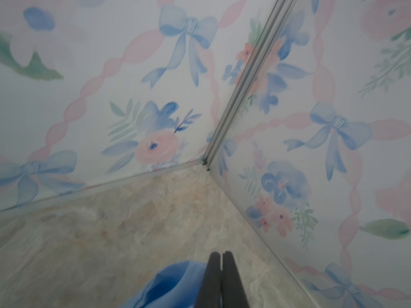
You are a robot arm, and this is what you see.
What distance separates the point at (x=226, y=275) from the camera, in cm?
7.6

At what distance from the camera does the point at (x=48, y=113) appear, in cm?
35.2

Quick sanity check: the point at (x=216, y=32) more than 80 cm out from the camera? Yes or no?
no

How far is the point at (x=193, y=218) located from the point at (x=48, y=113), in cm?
38.3

